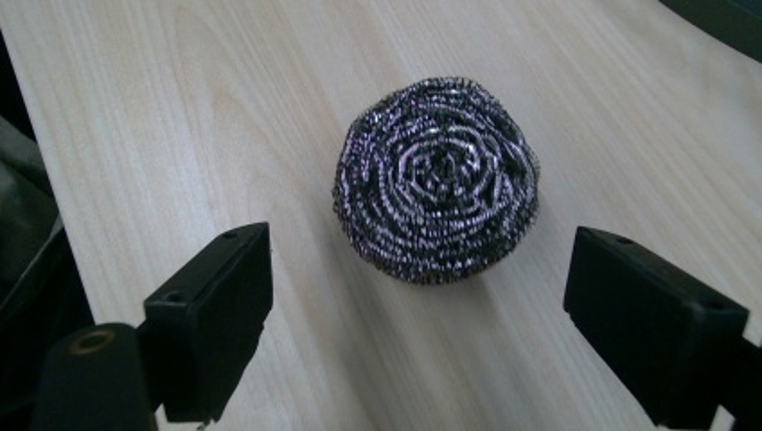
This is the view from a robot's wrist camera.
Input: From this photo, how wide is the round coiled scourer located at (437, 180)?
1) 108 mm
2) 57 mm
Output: 2)
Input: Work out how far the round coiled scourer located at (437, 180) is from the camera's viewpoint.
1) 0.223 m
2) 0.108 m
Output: 2)
